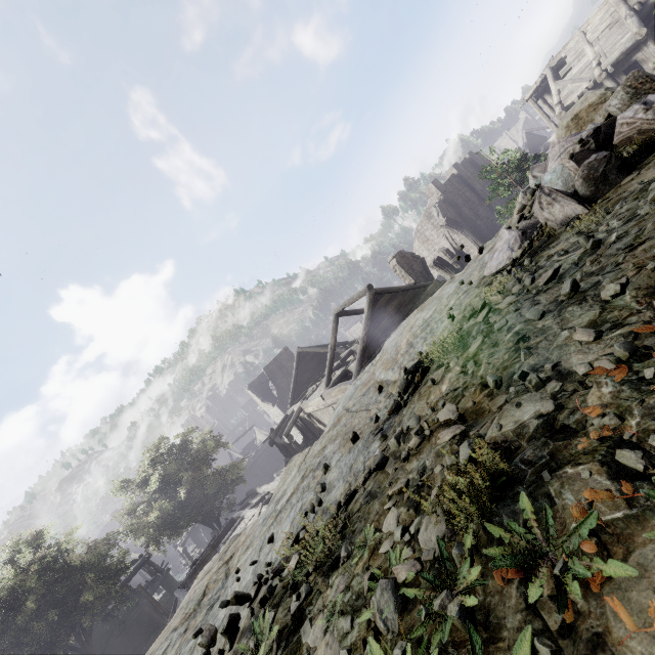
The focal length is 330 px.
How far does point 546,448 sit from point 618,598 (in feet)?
1.81

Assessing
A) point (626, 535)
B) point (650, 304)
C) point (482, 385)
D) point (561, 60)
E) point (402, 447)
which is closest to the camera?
point (626, 535)

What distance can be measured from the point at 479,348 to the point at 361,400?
2254 millimetres

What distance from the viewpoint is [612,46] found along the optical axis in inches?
802

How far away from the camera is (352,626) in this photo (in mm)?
1361

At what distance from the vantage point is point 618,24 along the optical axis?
67.3 ft

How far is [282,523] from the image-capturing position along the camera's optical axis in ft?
10.7

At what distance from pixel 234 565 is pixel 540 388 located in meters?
3.69

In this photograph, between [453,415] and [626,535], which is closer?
[626,535]

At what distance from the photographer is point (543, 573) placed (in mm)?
914

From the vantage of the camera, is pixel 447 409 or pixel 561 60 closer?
pixel 447 409

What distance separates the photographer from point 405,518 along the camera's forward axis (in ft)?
5.35

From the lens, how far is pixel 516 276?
2.99m

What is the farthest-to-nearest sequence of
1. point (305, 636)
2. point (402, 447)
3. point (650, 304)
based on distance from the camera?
point (402, 447)
point (305, 636)
point (650, 304)

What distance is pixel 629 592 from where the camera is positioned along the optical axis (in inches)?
30.3

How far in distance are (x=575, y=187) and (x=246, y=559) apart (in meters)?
4.94

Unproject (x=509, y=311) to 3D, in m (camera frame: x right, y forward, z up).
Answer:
(1.43, 2.58, 0.13)

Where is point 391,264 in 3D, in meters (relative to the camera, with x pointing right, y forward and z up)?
(4.68, 23.98, 4.61)

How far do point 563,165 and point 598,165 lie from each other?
2.48 feet

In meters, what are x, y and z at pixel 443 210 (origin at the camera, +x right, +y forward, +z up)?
(11.26, 31.73, 11.35)

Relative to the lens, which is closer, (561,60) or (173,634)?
(173,634)

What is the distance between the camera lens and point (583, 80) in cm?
2147

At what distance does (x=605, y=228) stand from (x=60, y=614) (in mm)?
30092
